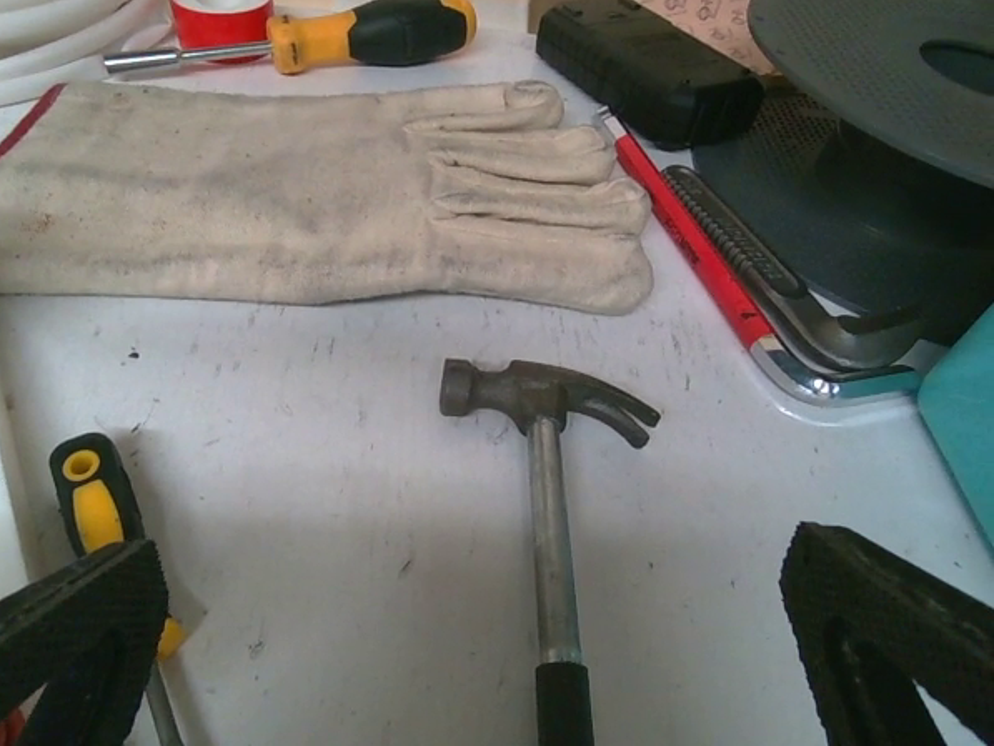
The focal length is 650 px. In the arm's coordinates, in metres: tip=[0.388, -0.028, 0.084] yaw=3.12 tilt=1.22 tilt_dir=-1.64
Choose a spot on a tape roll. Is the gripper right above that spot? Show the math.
Tape roll: at (222, 9)
Where the gripper would land: (420, 697)
Gap right in the image ~ -0.120 m
Gap up in the image ~ 0.301 m
Image right, in the arm's axes = (cos(yaw), sin(yaw)) = (cos(3.12), sin(3.12)) = (-1.000, 0.022)
Image up, in the arm's axes = (-sin(yaw), cos(yaw)) = (-0.022, -1.000)
Move = gap right * image right + gap up * image up = -0.120 * (-1.000, 0.022) + 0.301 * (-0.022, -1.000) = (0.113, -0.304) m
Goal = tip + move = (0.388, -0.028) + (0.113, -0.304) = (0.501, -0.332) m
Length of the move = sqrt(0.113**2 + (-0.304)**2) = 0.324 m
Lined up (within 0.02 m)? 0.324 >= 0.02, so no
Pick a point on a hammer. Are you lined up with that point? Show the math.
Hammer: at (536, 395)
Where the gripper would land: (420, 697)
Gap right in the image ~ 0.028 m
Gap up in the image ~ 0.079 m
Image right, in the arm's axes = (cos(yaw), sin(yaw)) = (cos(3.12), sin(3.12)) = (-1.000, 0.022)
Image up, in the arm's axes = (-sin(yaw), cos(yaw)) = (-0.022, -1.000)
Move = gap right * image right + gap up * image up = 0.028 * (-1.000, 0.022) + 0.079 * (-0.022, -1.000) = (-0.030, -0.078) m
Goal = tip + move = (0.388, -0.028) + (-0.030, -0.078) = (0.358, -0.106) m
Length of the move = sqrt((-0.030)**2 + (-0.078)**2) = 0.084 m
Lined up (within 0.02 m)? 0.084 >= 0.02, so no
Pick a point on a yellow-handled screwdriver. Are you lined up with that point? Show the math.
Yellow-handled screwdriver: at (400, 29)
Where the gripper would land: (420, 697)
Gap right in the image ~ -0.028 m
Gap up in the image ~ 0.294 m
Image right, in the arm's axes = (cos(yaw), sin(yaw)) = (cos(3.12), sin(3.12)) = (-1.000, 0.022)
Image up, in the arm's axes = (-sin(yaw), cos(yaw)) = (-0.022, -1.000)
Move = gap right * image right + gap up * image up = -0.028 * (-1.000, 0.022) + 0.294 * (-0.022, -1.000) = (0.022, -0.295) m
Goal = tip + move = (0.388, -0.028) + (0.022, -0.295) = (0.410, -0.323) m
Length of the move = sqrt(0.022**2 + (-0.295)**2) = 0.296 m
Lined up (within 0.02 m)? 0.296 >= 0.02, so no
